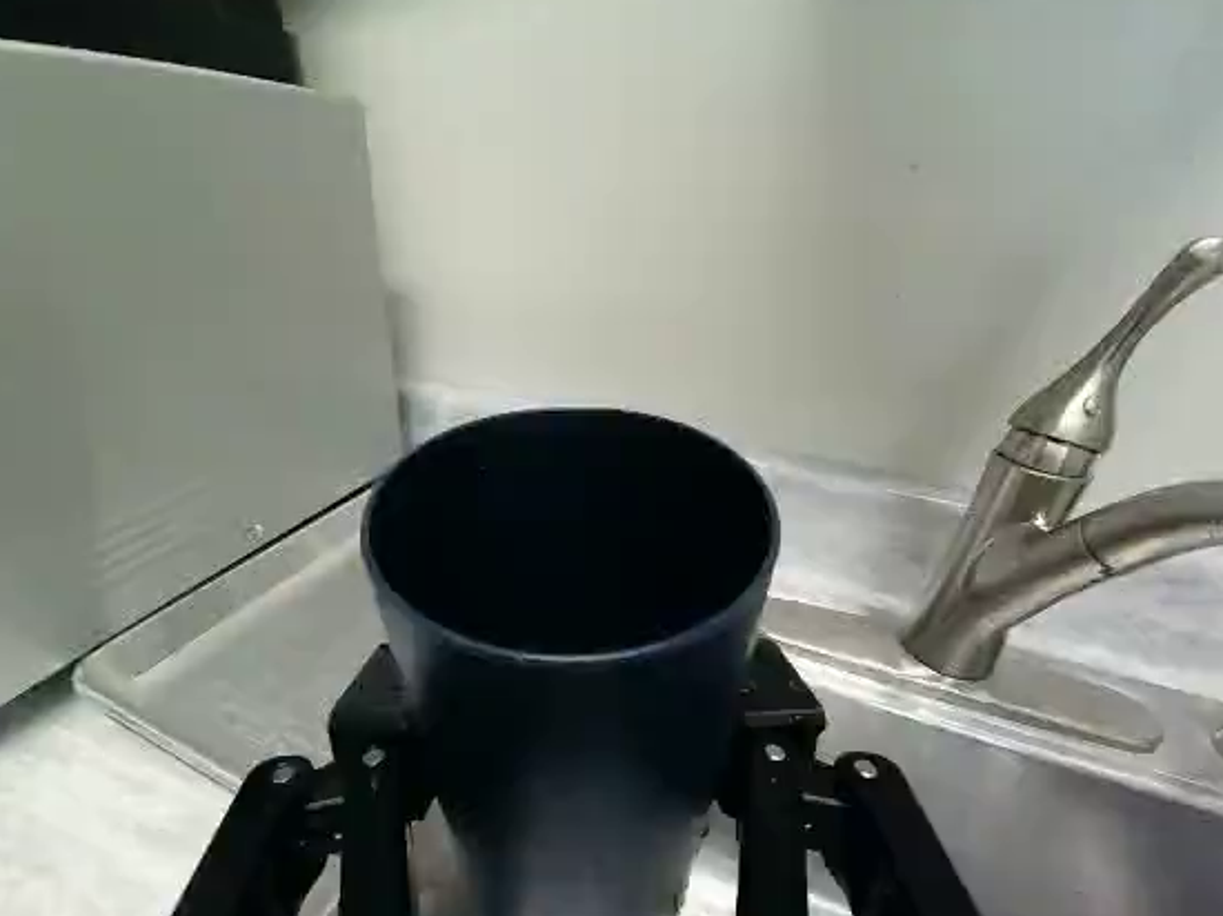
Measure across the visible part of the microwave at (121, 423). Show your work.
Physical span ≈ 30.5 cm
Edges: (121, 58), (121, 628)
Span in pixels = 628 - 58 = 570 px
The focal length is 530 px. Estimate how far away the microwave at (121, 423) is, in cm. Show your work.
Distance = focal length * physical span / span in pixels = 530 * 30.5 / 570 = 28.4 cm
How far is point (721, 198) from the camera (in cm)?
38.3
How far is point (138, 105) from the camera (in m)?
0.260
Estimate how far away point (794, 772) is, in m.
0.118
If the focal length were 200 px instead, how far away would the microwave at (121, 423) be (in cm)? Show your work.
Distance = focal length * physical span / span in pixels = 200 * 30.5 / 570 = 10.7 cm
